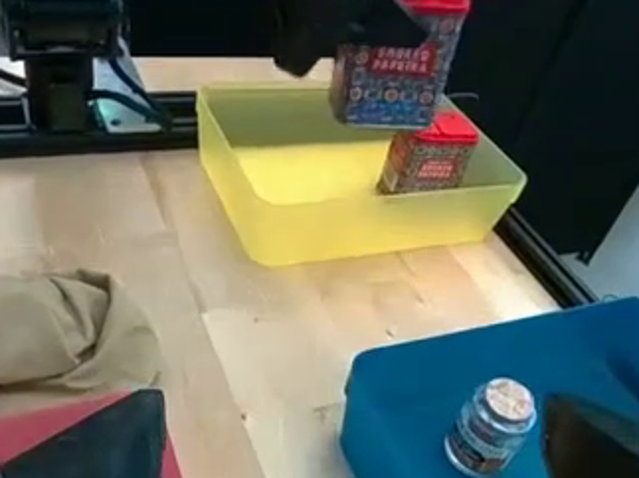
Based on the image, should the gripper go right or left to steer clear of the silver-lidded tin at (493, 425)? left
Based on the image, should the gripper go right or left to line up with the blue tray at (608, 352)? right
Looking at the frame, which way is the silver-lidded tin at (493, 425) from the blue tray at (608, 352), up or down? down
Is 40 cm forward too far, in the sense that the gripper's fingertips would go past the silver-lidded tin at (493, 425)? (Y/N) Y
